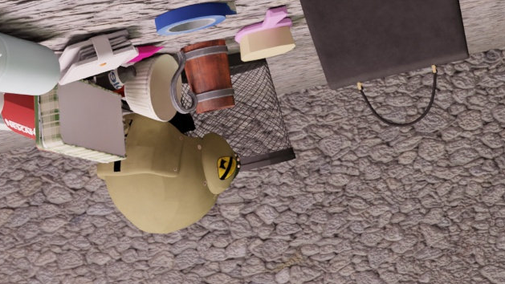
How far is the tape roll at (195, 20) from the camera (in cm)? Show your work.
Edges: (155, 27), (235, 7)
Real span parallel to the image plane ≈ 10.4 cm
Apparent span = √((235 - 155)² + (27 - 7)²) = 82 px
Focal length ≈ 740 px
Depth = focal length · real span / apparent span = 740 · 10.4 / 82 = 93.9 cm
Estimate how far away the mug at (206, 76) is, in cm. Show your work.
Edges: (203, 41), (203, 113)
Real span parallel to the image plane ≈ 12.0 cm
Apparent span = 113 - 41 = 72 px
Depth = focal length · real span / apparent span = 740 · 12.0 / 72 = 123.3 cm
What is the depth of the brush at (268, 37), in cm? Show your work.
Edges: (234, 38), (291, 22)
Real span parallel to the image plane ≈ 9.2 cm
Apparent span = √((291 - 234)² + (38 - 22)²) = 59 px
Depth = focal length · real span / apparent span = 740 · 9.2 / 59 = 115.4 cm
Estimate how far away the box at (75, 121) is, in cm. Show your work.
Edges: (35, 121), (123, 121)
Real span parallel to the image plane ≈ 13.5 cm
Apparent span = 123 - 35 = 88 px
Depth = focal length · real span / apparent span = 740 · 13.5 / 88 = 113.5 cm
